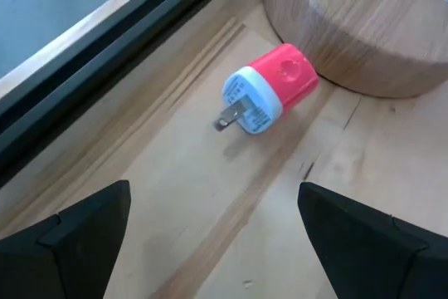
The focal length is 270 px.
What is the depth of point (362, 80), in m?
0.148
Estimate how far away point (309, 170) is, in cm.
13.7
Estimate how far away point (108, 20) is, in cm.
13.5
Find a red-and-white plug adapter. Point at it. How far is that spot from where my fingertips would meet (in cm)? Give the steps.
Where the fingertips would meet: pixel (216, 198), depth ≈ 11.0 cm
Red-and-white plug adapter: pixel (264, 90), depth ≈ 11.7 cm
Ahead = object depth − fingertip depth = 11.7 − 11.0 = 0.7 cm
Right of the fingertips ≈ 2.2 cm
Down from the fingertips ≈ -4.6 cm
Distance = √(ahead² + right² + down²) = √(0.7² + 2.2² + (-4.6)²) = 5.1 cm
